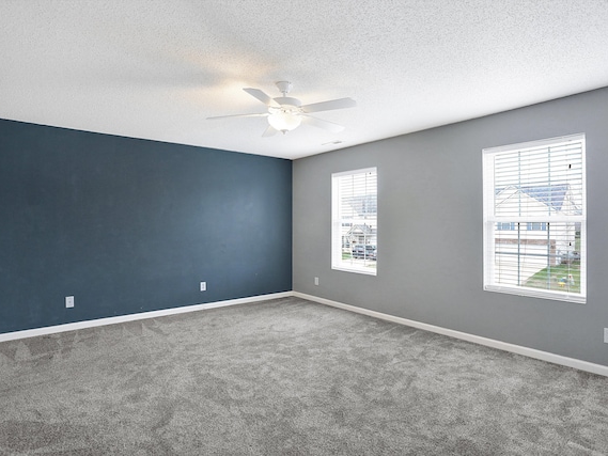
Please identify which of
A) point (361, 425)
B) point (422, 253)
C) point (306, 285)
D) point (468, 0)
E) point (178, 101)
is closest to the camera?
point (468, 0)

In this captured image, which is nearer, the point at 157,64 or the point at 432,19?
the point at 432,19

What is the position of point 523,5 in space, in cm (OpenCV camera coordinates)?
(117, -118, 199)

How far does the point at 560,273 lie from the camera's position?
3466 millimetres

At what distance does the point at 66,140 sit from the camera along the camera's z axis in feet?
14.7

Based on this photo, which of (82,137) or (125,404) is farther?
(82,137)

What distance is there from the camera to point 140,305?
5.01m

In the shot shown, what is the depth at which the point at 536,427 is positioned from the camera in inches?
92.2

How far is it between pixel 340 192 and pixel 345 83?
288 cm

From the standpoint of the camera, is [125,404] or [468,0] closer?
[468,0]

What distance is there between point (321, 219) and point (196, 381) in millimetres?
3543

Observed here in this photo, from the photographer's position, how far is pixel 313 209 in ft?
20.3

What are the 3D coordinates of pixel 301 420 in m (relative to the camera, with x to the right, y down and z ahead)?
(-0.01, 1.25, 2.43)

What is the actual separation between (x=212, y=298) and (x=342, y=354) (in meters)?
2.67

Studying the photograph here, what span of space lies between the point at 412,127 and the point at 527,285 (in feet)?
6.92

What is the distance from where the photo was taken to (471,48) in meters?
2.45

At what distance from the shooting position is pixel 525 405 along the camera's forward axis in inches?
103

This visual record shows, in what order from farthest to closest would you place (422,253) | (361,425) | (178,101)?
(422,253)
(178,101)
(361,425)

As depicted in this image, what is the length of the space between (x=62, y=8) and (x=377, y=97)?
2.38 meters

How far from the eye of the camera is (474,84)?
121 inches

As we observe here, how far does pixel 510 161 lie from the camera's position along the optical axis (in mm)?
3827

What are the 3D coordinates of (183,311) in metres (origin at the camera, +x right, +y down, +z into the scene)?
(-1.72, 1.19, 5.34)

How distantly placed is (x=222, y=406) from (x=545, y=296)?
3.03 m
